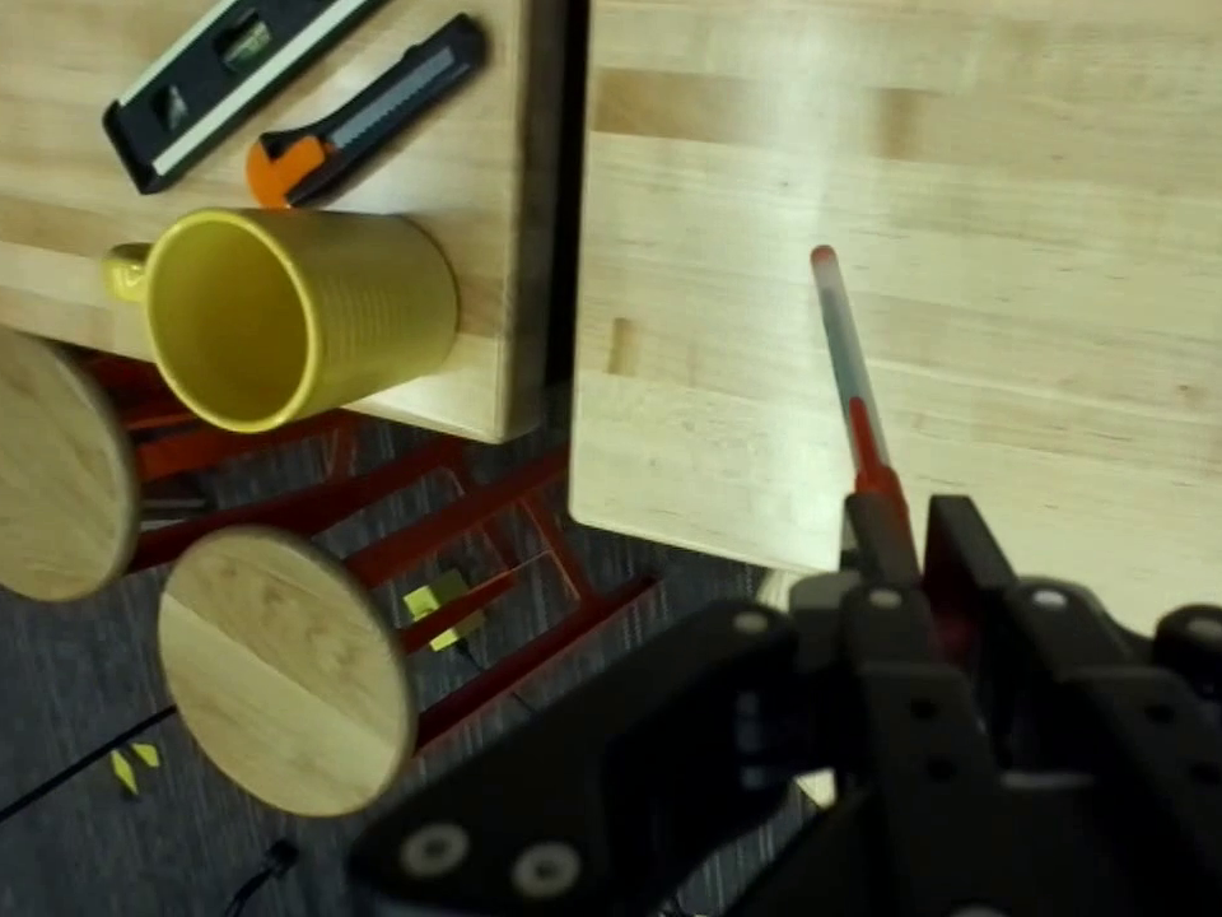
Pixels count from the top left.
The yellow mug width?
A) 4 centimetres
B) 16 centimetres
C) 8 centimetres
C
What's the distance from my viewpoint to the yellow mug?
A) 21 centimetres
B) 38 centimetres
B
